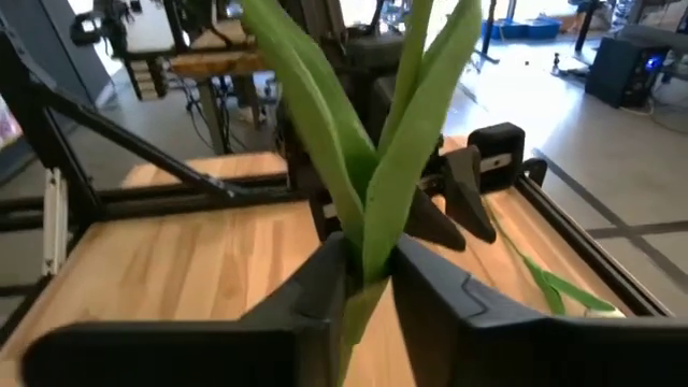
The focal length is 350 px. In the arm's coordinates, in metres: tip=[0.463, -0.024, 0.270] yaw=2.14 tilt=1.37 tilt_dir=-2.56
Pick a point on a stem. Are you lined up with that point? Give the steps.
Stem: at (370, 253)
Going straight down, the gripper lands at: (375, 248)
Gap right in the image ≈ -0.003 m
Gap up in the image ≈ -0.008 m
Image right, in the arm's axes = (cos(yaw), sin(yaw)) = (cos(2.14), sin(2.14)) = (-0.539, 0.842)
Image up, in the arm's axes = (-sin(yaw), cos(yaw)) = (-0.842, -0.539)
Move = gap right × image right + gap up × image up = -0.003 × (-0.539, 0.842) + (-0.008) × (-0.842, -0.539) = (0.008, 0.002) m
Goal = tip + move = (0.463, -0.024) + (0.008, 0.002) = (0.471, -0.022) m
Distance to move = √(0.008² + 0.002²) = 0.008 m
Lined up (within 0.02 m)? 0.008 < 0.02, so yes
